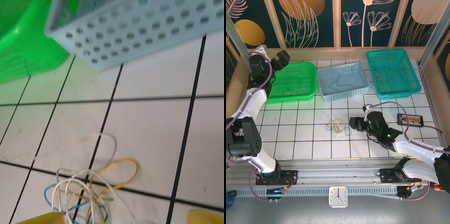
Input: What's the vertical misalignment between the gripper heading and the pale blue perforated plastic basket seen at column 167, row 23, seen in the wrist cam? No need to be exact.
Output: 71 millimeters up
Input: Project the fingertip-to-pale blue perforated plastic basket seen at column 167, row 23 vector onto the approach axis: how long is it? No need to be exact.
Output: ~191 millimeters
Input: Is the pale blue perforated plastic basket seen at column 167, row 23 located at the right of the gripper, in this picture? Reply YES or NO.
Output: YES
